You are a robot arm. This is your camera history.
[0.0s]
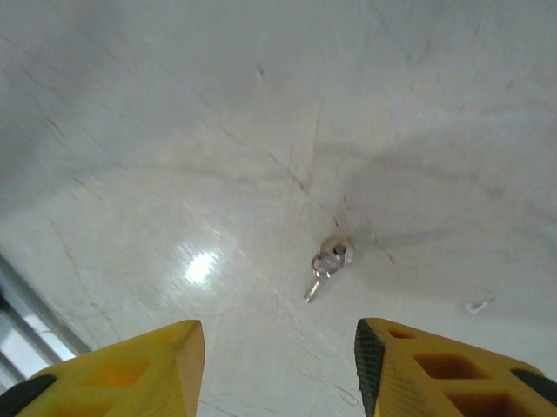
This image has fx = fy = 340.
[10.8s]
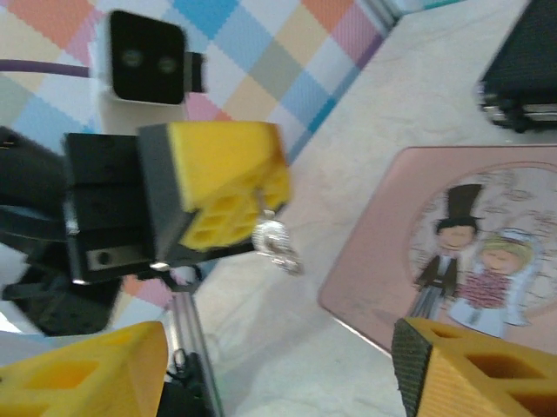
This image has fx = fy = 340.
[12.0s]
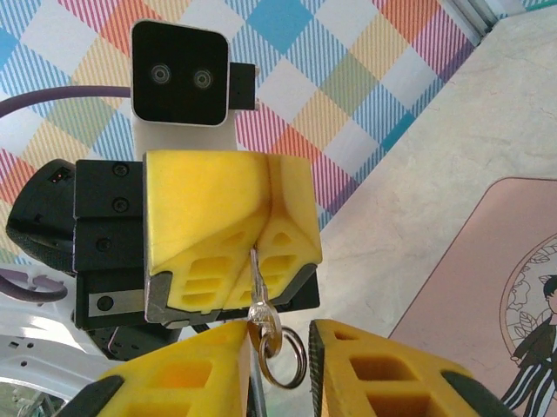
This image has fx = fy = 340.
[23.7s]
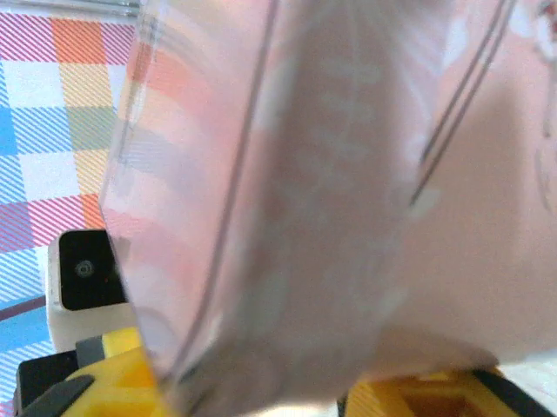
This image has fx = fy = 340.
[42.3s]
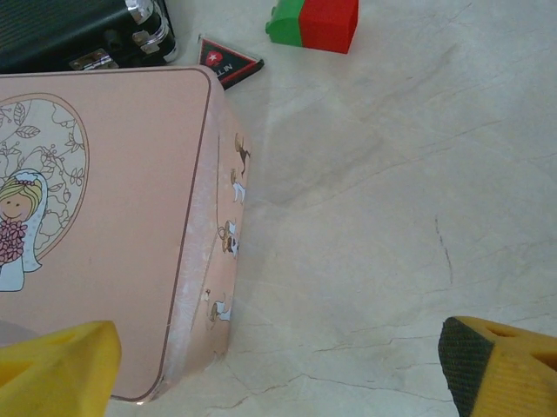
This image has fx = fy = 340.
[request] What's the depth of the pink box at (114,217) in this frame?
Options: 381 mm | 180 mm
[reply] 180 mm
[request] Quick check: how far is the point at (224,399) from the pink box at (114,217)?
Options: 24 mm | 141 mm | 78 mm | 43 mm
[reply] 141 mm
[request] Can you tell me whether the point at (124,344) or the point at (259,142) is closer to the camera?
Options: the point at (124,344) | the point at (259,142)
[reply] the point at (124,344)
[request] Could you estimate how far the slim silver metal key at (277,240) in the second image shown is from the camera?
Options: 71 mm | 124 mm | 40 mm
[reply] 124 mm
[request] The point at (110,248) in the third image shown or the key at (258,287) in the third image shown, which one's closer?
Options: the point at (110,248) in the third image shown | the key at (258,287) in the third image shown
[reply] the key at (258,287) in the third image shown
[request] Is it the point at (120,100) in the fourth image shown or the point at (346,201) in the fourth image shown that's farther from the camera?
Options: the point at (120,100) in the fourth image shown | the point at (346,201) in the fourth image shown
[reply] the point at (120,100) in the fourth image shown
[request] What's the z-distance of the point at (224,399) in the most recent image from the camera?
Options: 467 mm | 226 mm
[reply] 226 mm
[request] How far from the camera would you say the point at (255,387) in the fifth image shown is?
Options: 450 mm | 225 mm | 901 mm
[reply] 225 mm
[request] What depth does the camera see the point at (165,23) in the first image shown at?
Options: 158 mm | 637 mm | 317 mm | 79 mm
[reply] 158 mm
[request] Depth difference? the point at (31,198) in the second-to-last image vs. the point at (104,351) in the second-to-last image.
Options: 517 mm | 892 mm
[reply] 517 mm
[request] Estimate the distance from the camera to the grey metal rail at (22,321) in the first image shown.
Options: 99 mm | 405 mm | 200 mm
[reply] 200 mm
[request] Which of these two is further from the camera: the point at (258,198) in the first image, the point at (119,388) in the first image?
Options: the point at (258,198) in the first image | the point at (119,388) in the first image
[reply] the point at (258,198) in the first image
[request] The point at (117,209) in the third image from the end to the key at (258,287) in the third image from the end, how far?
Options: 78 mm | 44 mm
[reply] 78 mm
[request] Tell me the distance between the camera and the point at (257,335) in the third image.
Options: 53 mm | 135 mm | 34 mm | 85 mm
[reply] 85 mm
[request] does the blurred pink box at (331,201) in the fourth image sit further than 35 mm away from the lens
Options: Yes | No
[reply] Yes
